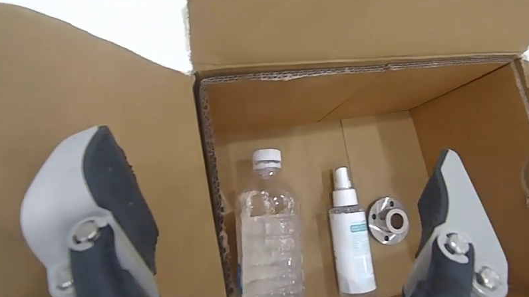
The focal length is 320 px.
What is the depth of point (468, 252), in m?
0.08
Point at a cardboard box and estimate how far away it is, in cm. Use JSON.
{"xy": [400, 40], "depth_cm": 23.5}
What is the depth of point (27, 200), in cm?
7.9
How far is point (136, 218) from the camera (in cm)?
9.7
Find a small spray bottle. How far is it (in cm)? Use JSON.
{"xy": [347, 218], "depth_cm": 33.7}
